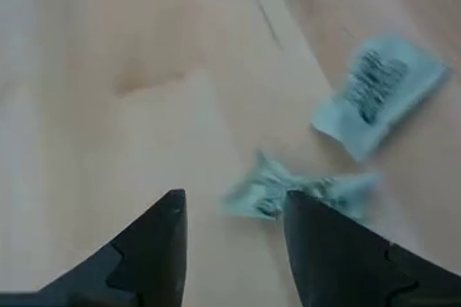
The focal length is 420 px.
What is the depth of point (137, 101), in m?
0.19
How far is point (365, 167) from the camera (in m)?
0.15
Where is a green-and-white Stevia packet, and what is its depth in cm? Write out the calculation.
Position in the image: (397, 74)
Opposite edges: (350, 67), (401, 118)
Size in the image = sqrt((401 - 350)**2 + (118 - 67)**2) = 72 px
Real size ~ 2.7 cm
Distance from the camera = focal length * real size / size in the image = 420 * 2.7 / 72 = 15.8 cm
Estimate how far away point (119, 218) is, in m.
0.16
